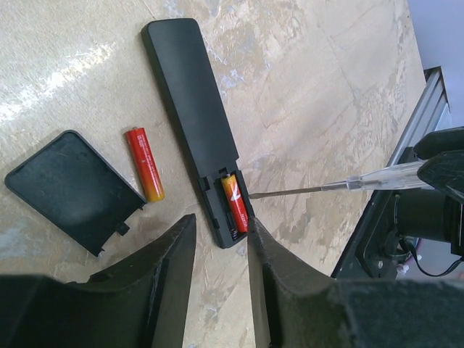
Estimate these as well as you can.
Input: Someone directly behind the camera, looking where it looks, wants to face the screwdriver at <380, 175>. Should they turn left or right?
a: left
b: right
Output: b
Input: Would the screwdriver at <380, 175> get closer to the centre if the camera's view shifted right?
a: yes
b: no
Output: a
